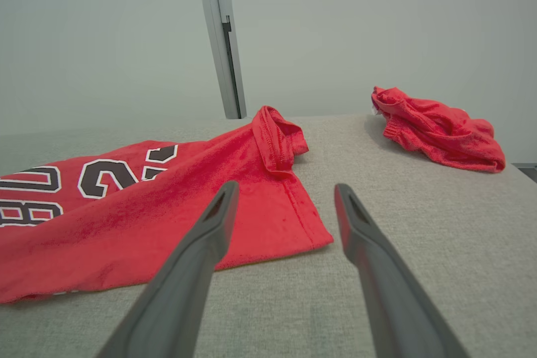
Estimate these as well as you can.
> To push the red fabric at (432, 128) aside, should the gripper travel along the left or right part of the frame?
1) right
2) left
1
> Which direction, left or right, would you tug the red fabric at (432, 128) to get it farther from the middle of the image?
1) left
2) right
2
